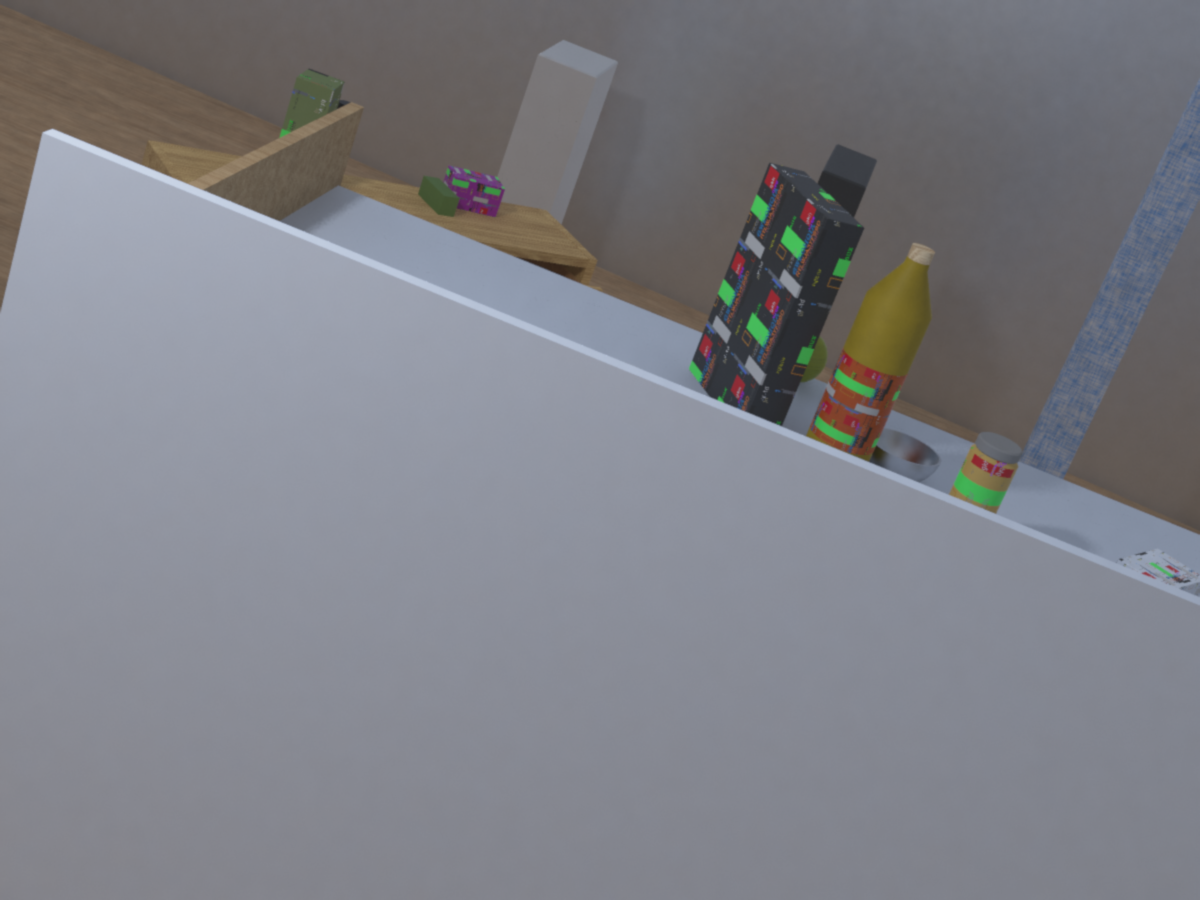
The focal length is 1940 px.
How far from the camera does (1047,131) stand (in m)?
5.363

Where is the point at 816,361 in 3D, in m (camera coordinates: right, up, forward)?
(0.304, 0.124, 2.721)

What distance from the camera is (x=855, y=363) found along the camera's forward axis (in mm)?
2426

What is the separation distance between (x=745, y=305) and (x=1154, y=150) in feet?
10.241

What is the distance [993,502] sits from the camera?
2.409 meters

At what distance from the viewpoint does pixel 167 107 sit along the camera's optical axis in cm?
584.1

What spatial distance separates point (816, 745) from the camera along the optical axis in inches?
73.72

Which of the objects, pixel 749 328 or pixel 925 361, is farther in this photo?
pixel 925 361

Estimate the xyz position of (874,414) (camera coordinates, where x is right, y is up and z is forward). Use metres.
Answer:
(0.347, 0.045, 2.444)

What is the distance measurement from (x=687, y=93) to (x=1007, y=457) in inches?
134.71

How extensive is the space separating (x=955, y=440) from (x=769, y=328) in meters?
0.444

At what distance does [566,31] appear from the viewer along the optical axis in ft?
18.652

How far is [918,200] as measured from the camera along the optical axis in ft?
18.124

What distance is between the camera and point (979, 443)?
239.8 cm

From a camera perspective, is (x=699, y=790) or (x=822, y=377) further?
(x=822, y=377)

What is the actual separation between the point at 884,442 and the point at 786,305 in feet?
0.877

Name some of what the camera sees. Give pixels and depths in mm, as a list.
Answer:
- bottle [876,358]: 2412 mm
- box [775,295]: 2469 mm

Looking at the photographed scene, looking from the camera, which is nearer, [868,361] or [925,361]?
[868,361]
